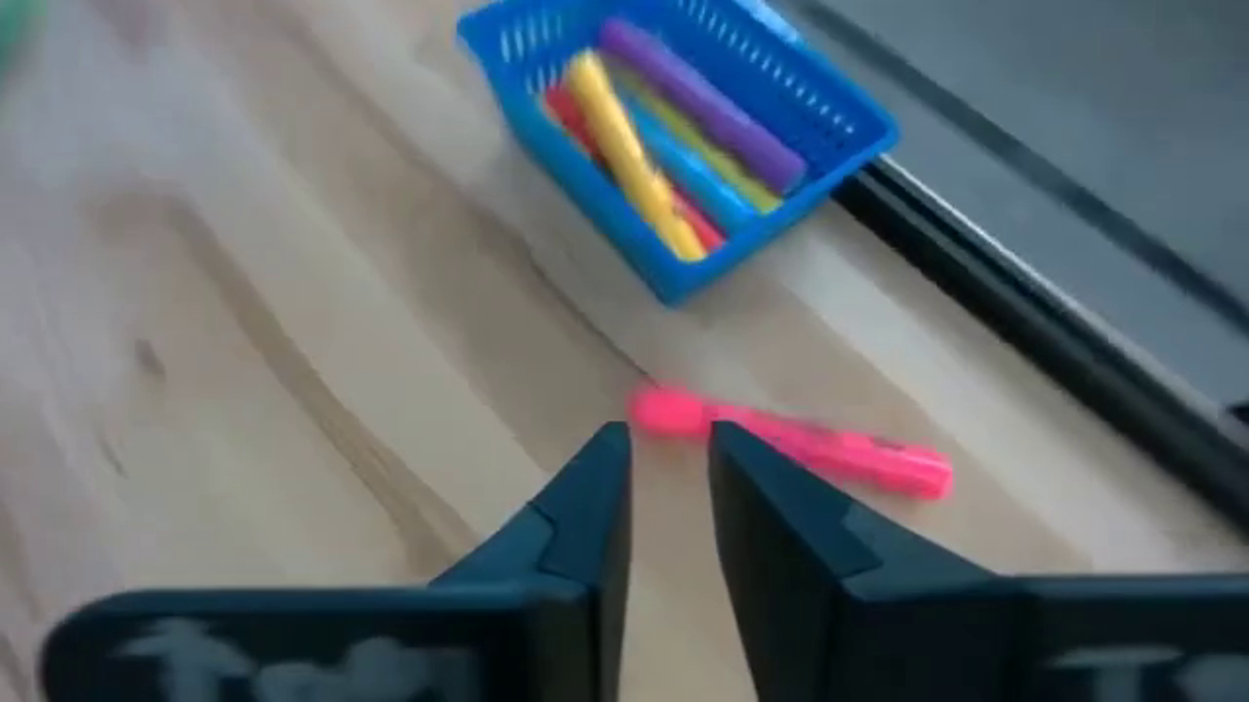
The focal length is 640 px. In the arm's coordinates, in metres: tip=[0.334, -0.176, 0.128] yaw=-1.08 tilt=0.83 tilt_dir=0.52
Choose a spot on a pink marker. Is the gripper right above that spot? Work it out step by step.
Pink marker: pixel (904, 468)
Going straight down, the gripper lands at: (657, 572)
Offset right in the image ≈ 0.097 m
Offset up in the image ≈ 0.037 m
Image right, in the arm's axes = (cos(yaw), sin(yaw)) = (cos(-1.08), sin(-1.08)) = (0.471, -0.882)
Image up, in the arm's axes = (-sin(yaw), cos(yaw)) = (0.882, 0.471)
Move = offset right × image right + offset up × image up = 0.097 × (0.471, -0.882) + 0.037 × (0.882, 0.471) = (0.078, -0.068) m
New position = tip + move = (0.334, -0.176) + (0.078, -0.068) = (0.412, -0.244) m
Distance to move = √(0.078² + (-0.068)²) = 0.103 m
Lined up (within 0.02 m)? 0.103 ≥ 0.02, so no
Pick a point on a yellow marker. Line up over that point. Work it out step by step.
Yellow marker: pixel (648, 192)
Going straight down, the gripper lands at: (657, 572)
Offset right in the image ≈ -0.002 m
Offset up in the image ≈ 0.151 m
Image right, in the arm's axes = (cos(yaw), sin(yaw)) = (cos(-1.08), sin(-1.08)) = (0.471, -0.882)
Image up, in the arm's axes = (-sin(yaw), cos(yaw)) = (0.882, 0.471)
Move = offset right × image right + offset up × image up = -0.002 × (0.471, -0.882) + 0.151 × (0.882, 0.471) = (0.132, 0.073) m
New position = tip + move = (0.334, -0.176) + (0.132, 0.073) = (0.466, -0.103) m
Distance to move = √(0.132² + 0.073²) = 0.151 m
Lined up before the move (within 0.02 m)? 0.151 ≥ 0.02, so no
